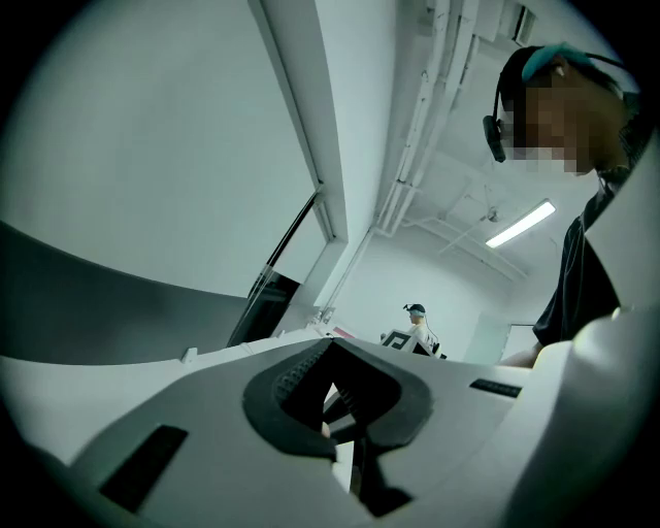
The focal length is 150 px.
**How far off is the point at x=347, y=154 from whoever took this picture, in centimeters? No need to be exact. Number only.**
72

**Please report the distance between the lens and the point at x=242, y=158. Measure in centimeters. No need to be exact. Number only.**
42

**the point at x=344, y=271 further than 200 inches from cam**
no

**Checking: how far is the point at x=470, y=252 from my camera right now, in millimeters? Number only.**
2611

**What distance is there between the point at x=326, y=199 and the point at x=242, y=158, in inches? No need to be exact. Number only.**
29

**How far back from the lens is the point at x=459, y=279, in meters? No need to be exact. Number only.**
2.68

